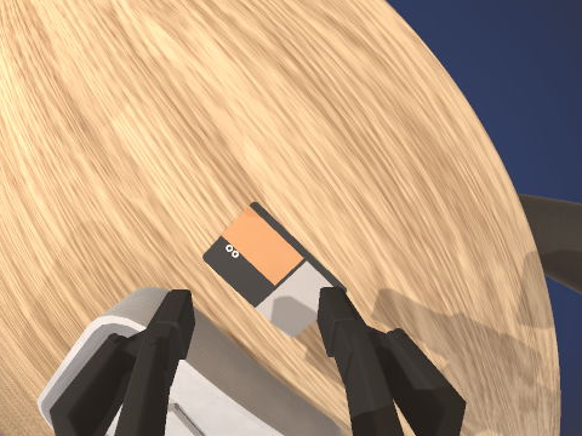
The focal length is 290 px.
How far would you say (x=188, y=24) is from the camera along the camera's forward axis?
0.162 m

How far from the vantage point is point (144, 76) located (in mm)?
169

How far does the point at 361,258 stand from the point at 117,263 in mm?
178

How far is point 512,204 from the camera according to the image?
0.174 m

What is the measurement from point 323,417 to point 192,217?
192mm

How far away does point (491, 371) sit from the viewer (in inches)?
7.71

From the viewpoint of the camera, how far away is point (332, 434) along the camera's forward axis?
19.0 centimetres

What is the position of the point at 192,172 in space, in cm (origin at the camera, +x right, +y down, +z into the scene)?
(-6.4, -3.0, 17.9)

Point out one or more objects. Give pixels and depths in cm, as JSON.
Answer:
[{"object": "card", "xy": [270, 270], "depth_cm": 18.6}, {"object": "hex key", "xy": [184, 419], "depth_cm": 20.4}]

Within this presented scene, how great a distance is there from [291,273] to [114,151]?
15.2cm

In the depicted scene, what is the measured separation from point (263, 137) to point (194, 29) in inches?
3.71

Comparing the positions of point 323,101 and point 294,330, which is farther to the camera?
point 294,330

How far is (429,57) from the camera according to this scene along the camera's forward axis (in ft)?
0.528

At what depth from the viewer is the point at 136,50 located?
0.543 ft

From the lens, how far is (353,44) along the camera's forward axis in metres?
0.162

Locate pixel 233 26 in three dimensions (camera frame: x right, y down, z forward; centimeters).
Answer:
(-3.5, -12.9, 16.2)

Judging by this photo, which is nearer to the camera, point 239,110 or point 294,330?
point 239,110
